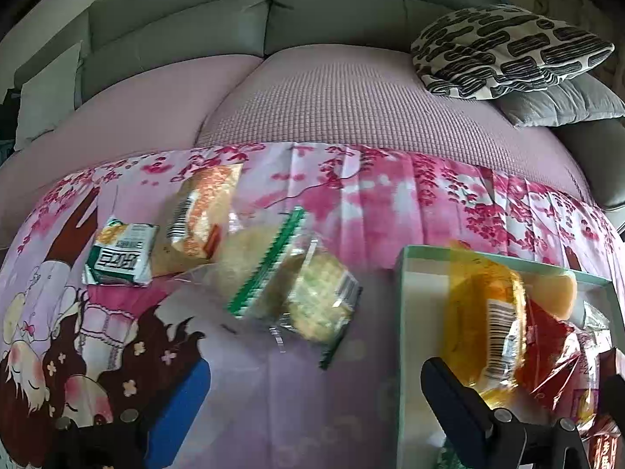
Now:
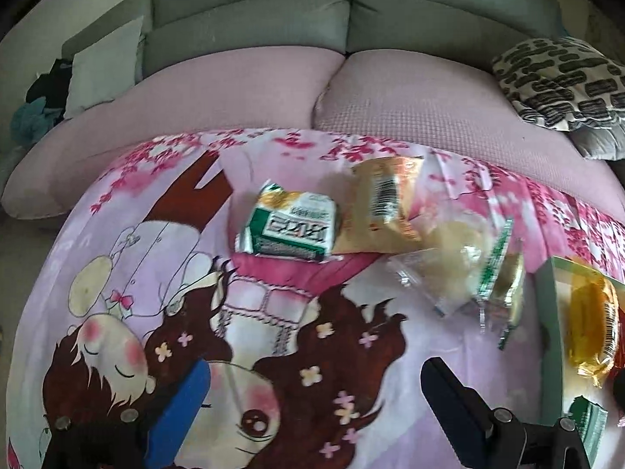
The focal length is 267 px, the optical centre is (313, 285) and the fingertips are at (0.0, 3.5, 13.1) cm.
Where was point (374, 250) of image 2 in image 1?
[179, 270]
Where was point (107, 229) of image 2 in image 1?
[25, 268]
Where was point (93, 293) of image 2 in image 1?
[14, 324]
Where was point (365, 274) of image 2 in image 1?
[178, 293]
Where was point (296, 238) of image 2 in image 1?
[115, 269]
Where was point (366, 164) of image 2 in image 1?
[184, 182]
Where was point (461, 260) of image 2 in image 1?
[225, 275]
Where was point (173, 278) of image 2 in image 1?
[54, 308]
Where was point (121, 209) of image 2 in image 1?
[34, 250]
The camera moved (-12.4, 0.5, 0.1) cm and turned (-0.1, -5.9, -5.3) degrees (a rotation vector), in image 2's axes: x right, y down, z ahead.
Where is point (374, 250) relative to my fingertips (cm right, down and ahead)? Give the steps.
Same point in image 1: (179, 270)
Lens distortion: too large to triangulate
Estimated depth ≈ 18.7 cm
Right of the camera = (x - centre x) × depth / focal length = (374 - 313) × 18.7 / 267 = 4.3 cm
Down from the camera = (y - centre y) × depth / focal length = (250 - 285) × 18.7 / 267 = -2.5 cm
Offset = (right, down, depth) - fingertips = (4.3, -2.5, 18.7) - (0.0, 3.5, 13.1) = (4.3, -6.0, 5.6) cm
Between the fingers? no
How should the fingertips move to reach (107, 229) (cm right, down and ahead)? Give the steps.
Same point in image 1: (25, 268)
Lens distortion: too large to triangulate
Estimated depth ≈ 22.0 cm
Right of the camera ≈ -22.3 cm
Down from the camera ≈ -6.1 cm
Offset = (right, down, depth) - fingertips = (-22.3, -6.1, 22.0) - (0.0, 3.5, 13.1) = (-22.3, -9.6, 8.9) cm
Between the fingers? no
